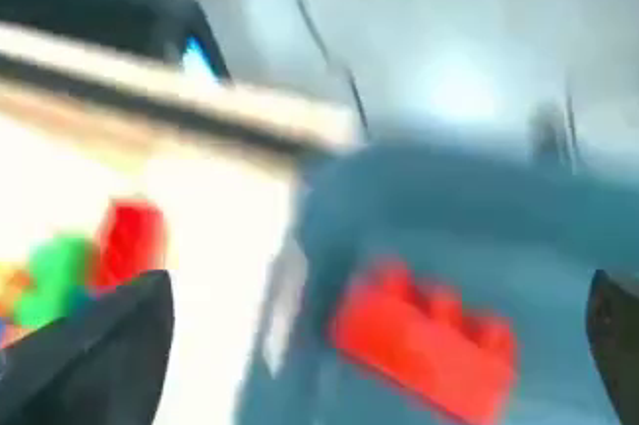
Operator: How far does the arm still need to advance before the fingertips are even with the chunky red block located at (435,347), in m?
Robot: 0.192 metres
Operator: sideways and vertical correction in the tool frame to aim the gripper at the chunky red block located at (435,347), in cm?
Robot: 4.3 centimetres right; 13.9 centimetres down
